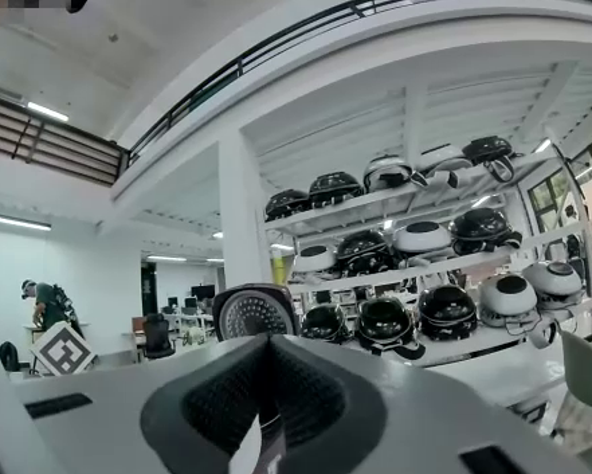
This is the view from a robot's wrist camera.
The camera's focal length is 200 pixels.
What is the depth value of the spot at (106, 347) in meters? 2.72 metres
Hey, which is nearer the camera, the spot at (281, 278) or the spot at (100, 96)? The spot at (281, 278)
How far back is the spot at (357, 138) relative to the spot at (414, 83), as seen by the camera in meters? 0.83 metres
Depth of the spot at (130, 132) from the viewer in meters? 3.51 metres
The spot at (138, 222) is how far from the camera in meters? 2.86 metres
